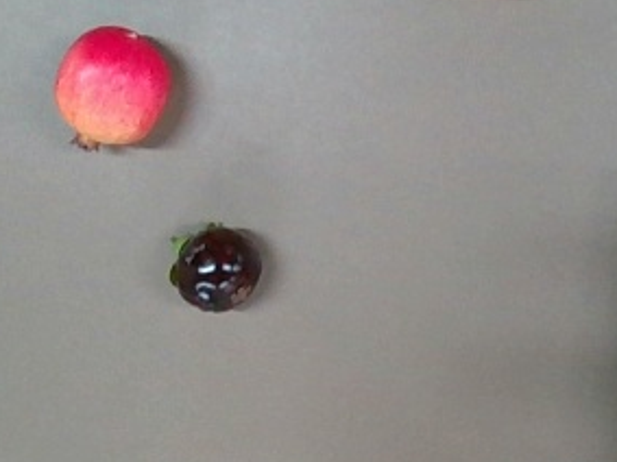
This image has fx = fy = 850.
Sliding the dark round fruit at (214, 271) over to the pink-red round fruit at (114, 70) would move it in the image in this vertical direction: up.
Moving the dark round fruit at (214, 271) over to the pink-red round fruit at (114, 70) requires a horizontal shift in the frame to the left.
